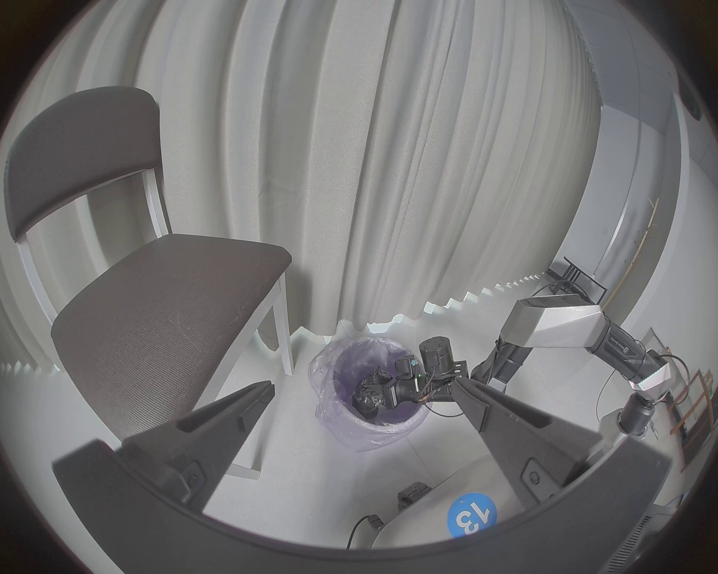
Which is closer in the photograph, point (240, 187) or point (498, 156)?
point (240, 187)

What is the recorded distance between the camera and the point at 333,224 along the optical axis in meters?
0.502

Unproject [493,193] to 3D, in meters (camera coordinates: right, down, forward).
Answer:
(0.578, -0.406, 0.673)

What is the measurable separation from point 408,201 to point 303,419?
703 mm

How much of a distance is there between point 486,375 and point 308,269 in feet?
1.759

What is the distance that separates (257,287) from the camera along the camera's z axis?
0.258 m

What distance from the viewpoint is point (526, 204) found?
0.819 metres

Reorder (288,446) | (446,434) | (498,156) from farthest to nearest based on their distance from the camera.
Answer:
1. (498,156)
2. (446,434)
3. (288,446)

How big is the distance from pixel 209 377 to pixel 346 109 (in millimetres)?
543

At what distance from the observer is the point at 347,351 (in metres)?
0.453

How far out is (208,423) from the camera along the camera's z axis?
46mm

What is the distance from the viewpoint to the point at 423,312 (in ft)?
3.326

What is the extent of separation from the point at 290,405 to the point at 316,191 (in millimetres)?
610

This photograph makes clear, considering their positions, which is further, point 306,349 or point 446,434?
point 306,349

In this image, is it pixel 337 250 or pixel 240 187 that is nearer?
pixel 240 187

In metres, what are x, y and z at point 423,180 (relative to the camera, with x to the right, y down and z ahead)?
(0.194, -0.316, 0.508)

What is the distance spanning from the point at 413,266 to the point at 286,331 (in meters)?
0.529

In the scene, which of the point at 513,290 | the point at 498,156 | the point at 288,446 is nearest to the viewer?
the point at 288,446

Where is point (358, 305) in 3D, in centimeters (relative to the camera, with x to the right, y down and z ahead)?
(0.1, 6.5, 75.5)

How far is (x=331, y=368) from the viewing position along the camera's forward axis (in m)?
0.398

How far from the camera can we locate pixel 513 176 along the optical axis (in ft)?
2.176

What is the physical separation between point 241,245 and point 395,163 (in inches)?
16.75

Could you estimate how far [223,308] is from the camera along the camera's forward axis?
209 mm
